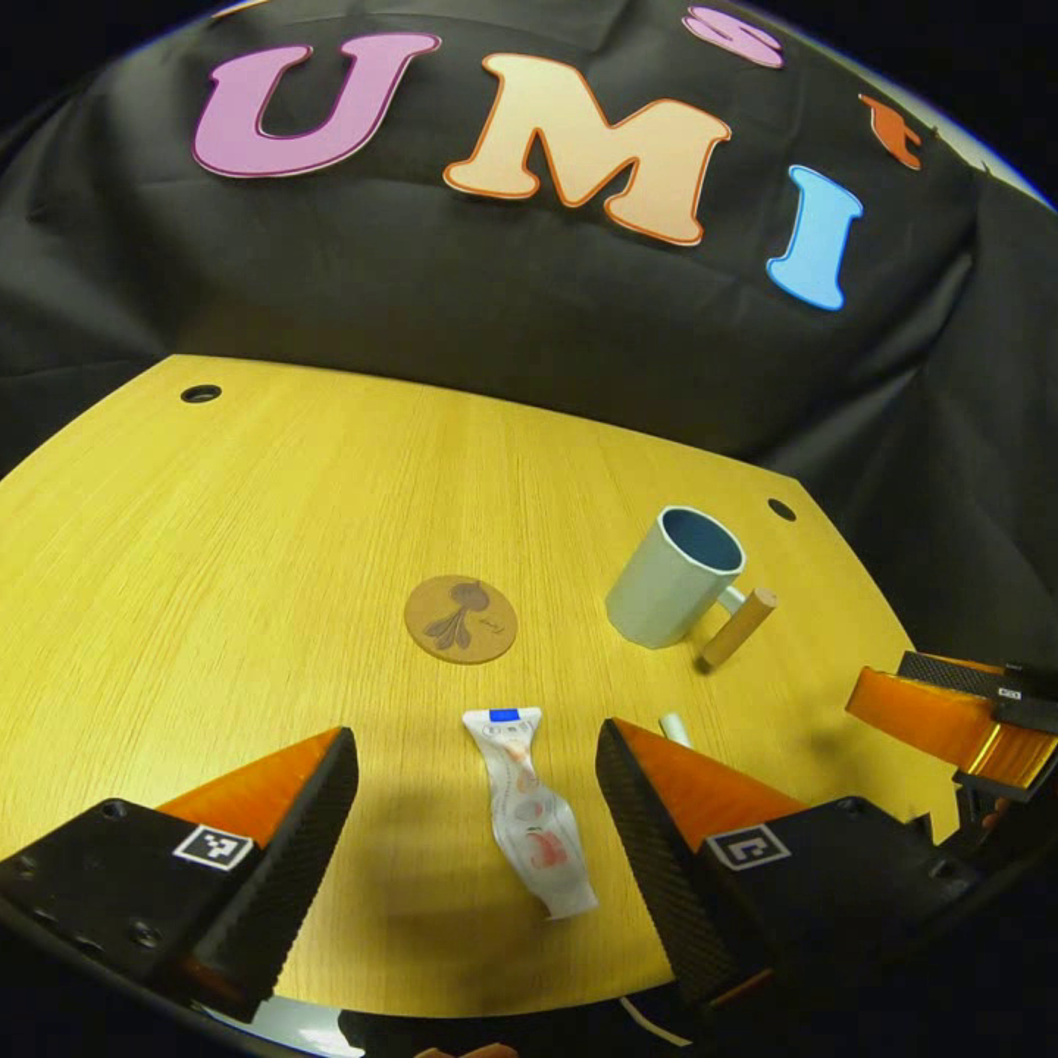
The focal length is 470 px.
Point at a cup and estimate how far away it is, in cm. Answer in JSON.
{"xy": [688, 560], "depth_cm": 29.8}
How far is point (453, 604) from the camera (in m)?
0.35
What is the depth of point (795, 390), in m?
0.63
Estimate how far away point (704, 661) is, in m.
0.36
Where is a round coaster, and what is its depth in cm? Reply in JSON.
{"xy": [459, 614], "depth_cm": 34.8}
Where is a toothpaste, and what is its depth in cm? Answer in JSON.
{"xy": [537, 832], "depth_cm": 21.8}
